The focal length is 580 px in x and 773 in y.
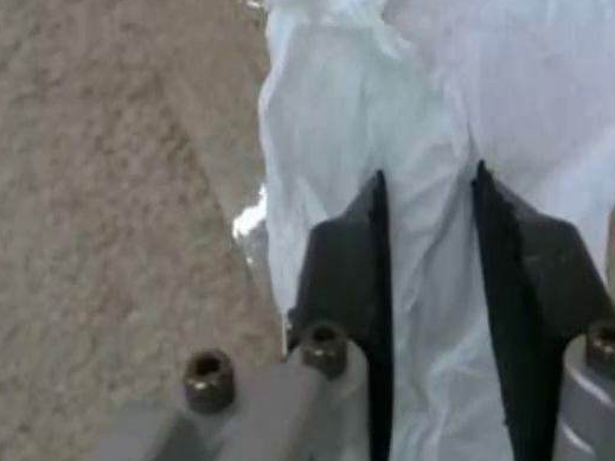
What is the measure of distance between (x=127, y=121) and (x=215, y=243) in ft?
0.105

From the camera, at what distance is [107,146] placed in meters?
0.143

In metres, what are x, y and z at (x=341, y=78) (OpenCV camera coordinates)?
(0.008, -0.025, 0.128)

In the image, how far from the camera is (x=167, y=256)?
0.135 meters

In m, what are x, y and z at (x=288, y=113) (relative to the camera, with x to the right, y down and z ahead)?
(-0.004, -0.020, 0.130)

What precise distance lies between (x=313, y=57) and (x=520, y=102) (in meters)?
0.047

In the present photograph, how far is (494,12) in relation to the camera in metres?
0.123

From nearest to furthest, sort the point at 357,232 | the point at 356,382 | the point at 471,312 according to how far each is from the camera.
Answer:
the point at 356,382 → the point at 357,232 → the point at 471,312

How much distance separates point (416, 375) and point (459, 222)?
0.027 meters

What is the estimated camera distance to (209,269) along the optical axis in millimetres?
133

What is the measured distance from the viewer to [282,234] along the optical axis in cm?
13.1

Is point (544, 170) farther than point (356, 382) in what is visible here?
Yes

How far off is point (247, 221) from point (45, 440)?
56 millimetres

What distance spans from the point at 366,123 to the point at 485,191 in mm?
29

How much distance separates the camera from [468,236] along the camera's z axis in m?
0.124

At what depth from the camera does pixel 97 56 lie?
148 millimetres

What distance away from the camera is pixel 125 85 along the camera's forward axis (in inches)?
5.71

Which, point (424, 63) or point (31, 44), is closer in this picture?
point (424, 63)

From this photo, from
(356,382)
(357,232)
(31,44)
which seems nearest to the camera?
(356,382)

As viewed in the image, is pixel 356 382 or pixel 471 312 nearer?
pixel 356 382

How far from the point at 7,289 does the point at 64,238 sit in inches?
0.60

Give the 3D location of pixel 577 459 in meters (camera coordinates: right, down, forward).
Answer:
(0.038, 0.024, 0.077)

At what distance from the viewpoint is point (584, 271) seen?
90mm
